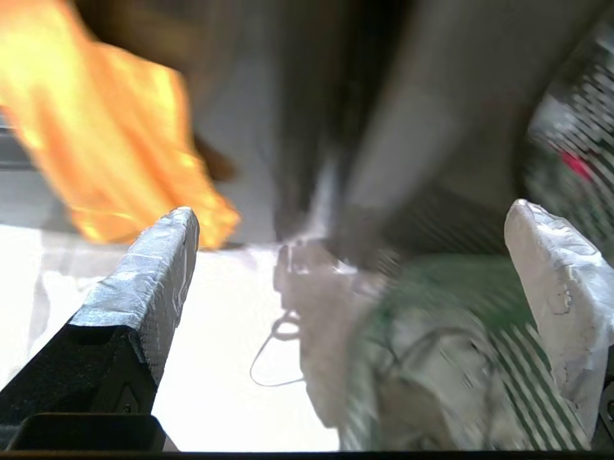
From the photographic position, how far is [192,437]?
592 mm

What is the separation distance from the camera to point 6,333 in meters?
0.630

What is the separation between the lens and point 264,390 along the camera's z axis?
61.8 cm

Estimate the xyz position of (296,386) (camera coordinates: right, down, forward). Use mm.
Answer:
(-15, 236, 621)

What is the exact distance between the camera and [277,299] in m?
0.657

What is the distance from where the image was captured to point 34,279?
2.141 ft

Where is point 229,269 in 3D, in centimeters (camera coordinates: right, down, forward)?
(-12.5, 6.5, 66.9)

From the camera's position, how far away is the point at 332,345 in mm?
635

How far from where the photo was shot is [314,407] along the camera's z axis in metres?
0.611

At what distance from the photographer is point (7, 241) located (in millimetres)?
660

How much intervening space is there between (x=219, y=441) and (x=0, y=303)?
1.311ft

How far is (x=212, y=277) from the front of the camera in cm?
66.5

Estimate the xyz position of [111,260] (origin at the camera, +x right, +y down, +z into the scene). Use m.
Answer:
(-0.310, 0.049, 0.661)
